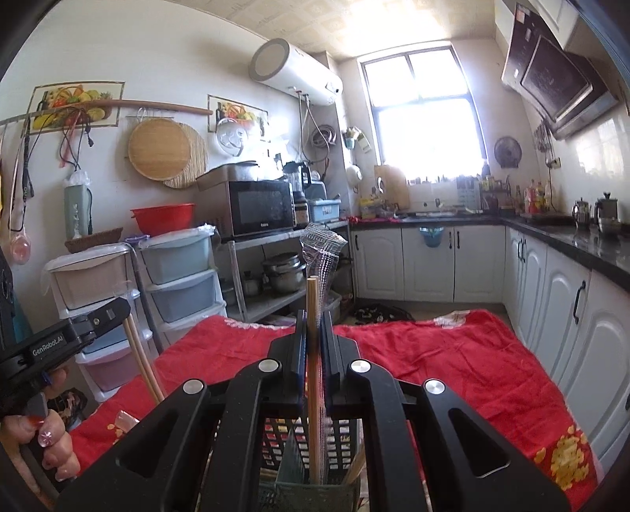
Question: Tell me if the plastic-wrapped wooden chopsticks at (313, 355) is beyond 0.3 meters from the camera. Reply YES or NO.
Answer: NO

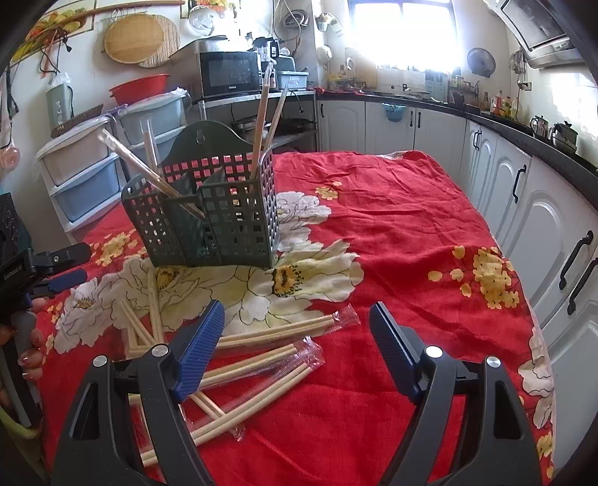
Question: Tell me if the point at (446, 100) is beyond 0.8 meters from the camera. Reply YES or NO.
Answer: YES

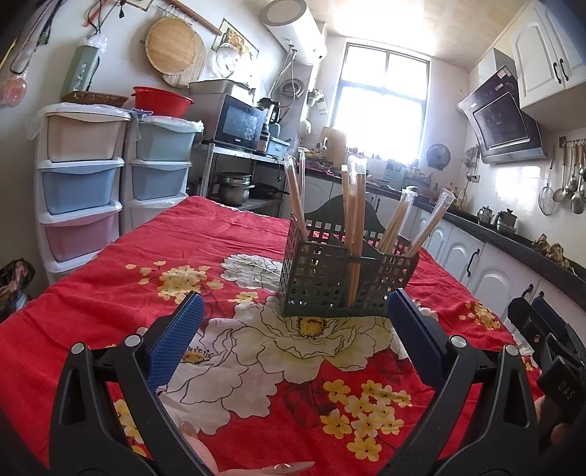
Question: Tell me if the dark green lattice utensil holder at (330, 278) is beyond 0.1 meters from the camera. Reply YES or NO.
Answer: YES

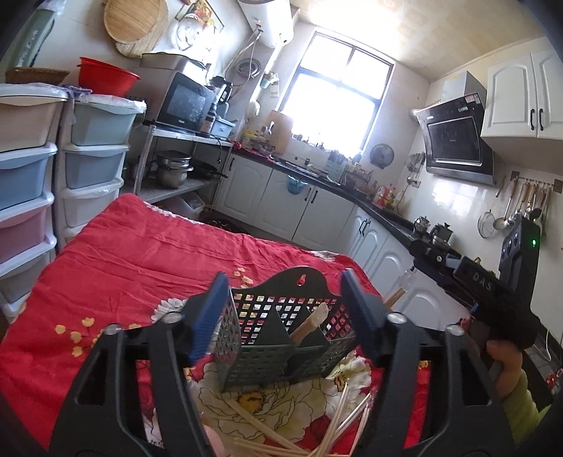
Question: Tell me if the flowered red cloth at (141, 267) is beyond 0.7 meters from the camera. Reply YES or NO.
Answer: NO

